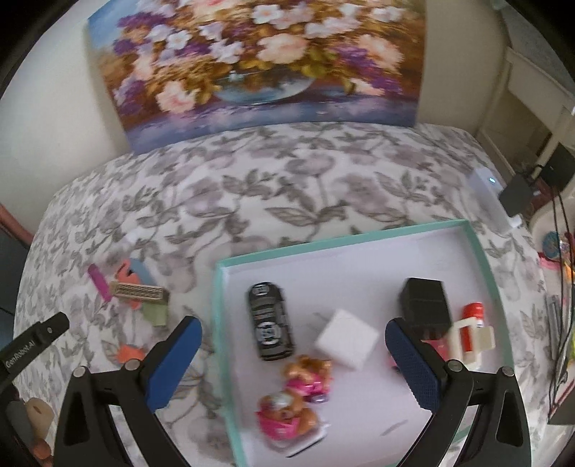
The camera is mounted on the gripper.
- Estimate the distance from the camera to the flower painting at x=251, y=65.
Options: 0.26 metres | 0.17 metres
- 0.26 metres
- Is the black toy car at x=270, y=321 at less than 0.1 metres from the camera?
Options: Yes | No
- No
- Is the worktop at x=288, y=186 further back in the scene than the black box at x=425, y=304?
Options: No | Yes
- Yes
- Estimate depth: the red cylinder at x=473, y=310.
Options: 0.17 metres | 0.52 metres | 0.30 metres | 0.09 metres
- 0.17 metres
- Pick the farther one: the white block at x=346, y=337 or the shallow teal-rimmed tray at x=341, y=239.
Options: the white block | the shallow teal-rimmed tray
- the shallow teal-rimmed tray
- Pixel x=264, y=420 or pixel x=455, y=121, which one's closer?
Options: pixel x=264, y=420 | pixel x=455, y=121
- pixel x=264, y=420
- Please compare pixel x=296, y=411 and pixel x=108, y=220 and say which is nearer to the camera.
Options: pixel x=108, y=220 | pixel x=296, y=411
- pixel x=296, y=411
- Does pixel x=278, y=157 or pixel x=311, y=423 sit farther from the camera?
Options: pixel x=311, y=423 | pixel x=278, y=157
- pixel x=278, y=157
